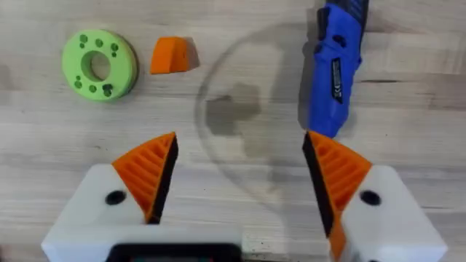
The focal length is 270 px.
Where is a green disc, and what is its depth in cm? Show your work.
Pixel: (91, 42)
Edge pixels: (62, 65), (137, 65)
Apparent size = 137 − 62 = 75 px
Actual size ≈ 9.1 cm
Depth = focal length × actual size ÷ apparent size = 270 × 9.1 ÷ 75 = 32.8 cm
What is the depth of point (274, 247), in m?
0.402
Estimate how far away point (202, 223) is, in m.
0.398
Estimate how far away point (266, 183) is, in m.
0.378
